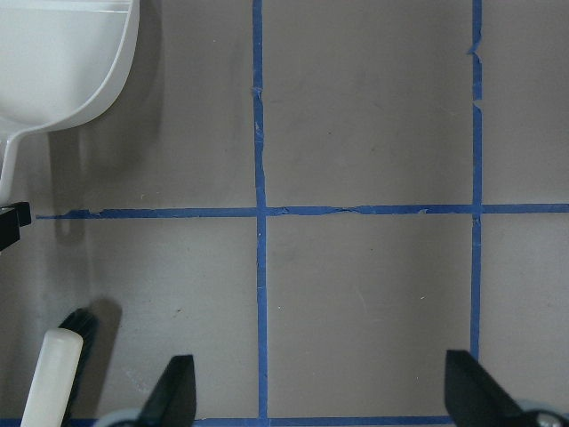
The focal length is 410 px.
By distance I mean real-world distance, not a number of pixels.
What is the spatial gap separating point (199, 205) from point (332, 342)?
0.695 ft

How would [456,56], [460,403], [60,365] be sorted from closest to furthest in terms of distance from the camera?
[460,403]
[60,365]
[456,56]

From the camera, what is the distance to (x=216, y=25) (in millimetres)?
445

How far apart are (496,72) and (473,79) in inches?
1.02

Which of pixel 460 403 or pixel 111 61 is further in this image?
pixel 111 61

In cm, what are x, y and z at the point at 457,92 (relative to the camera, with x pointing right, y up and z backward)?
(18.4, 13.0, -44.6)

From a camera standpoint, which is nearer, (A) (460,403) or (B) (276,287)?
(A) (460,403)

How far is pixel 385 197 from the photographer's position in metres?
0.45

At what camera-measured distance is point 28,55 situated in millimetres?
449

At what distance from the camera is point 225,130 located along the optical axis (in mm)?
450

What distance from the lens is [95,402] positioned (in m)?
0.47

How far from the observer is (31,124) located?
0.45m

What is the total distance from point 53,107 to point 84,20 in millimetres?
99

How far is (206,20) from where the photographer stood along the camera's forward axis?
444 millimetres

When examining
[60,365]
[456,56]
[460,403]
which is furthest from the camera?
[456,56]

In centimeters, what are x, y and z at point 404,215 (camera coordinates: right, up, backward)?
(12.9, -0.2, -45.4)

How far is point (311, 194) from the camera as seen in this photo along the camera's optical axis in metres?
0.45

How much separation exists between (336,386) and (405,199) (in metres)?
0.22

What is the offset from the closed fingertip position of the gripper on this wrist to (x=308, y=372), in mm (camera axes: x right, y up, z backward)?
(14, -120, -304)

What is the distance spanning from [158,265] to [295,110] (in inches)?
8.95

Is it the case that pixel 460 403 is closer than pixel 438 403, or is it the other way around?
pixel 460 403

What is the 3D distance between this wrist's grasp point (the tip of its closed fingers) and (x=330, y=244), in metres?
0.30

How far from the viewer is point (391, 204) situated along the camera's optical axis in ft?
1.49

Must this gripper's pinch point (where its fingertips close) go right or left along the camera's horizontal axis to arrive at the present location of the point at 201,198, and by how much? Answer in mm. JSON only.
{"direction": "left", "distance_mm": 105}

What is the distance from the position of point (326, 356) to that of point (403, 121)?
0.27m

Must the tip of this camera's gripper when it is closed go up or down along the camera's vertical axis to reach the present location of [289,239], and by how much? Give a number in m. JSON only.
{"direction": "up", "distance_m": 0.029}

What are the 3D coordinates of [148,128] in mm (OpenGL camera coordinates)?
(-150, 93, -452)
